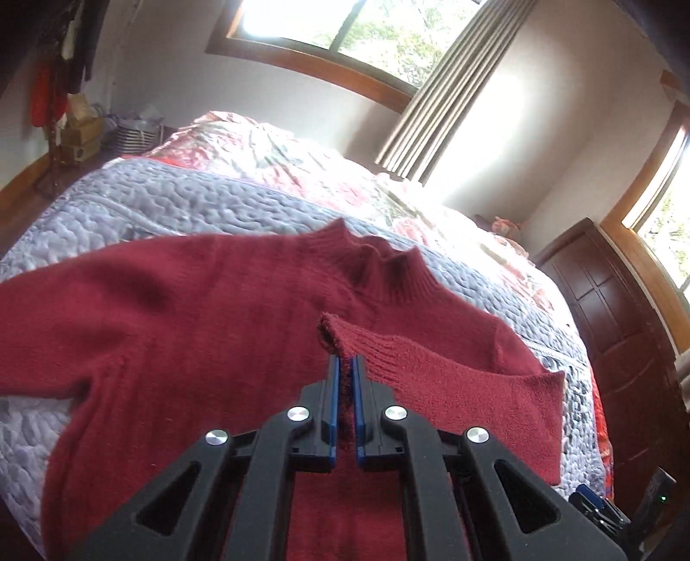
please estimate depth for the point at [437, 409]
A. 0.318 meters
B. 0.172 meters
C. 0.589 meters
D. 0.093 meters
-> B
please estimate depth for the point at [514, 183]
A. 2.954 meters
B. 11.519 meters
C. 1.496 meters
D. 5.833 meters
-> C
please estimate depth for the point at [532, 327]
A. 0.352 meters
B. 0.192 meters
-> A
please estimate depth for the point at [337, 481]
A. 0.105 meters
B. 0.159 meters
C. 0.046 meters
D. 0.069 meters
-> B
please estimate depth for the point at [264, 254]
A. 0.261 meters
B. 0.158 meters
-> A
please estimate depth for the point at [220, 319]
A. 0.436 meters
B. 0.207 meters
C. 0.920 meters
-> B
